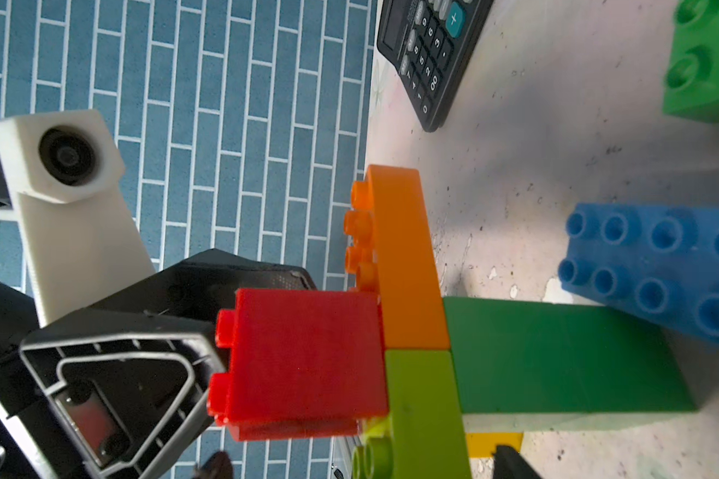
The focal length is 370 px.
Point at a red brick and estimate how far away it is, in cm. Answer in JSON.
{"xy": [301, 361], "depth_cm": 9.4}
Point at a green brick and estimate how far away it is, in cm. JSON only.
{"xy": [563, 361], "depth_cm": 10.9}
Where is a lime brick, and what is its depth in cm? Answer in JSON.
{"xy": [422, 424], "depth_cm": 9.1}
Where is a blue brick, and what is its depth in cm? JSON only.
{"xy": [710, 281], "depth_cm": 9.2}
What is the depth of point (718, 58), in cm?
9.4
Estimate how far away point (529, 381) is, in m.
0.103
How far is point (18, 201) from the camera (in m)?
0.143
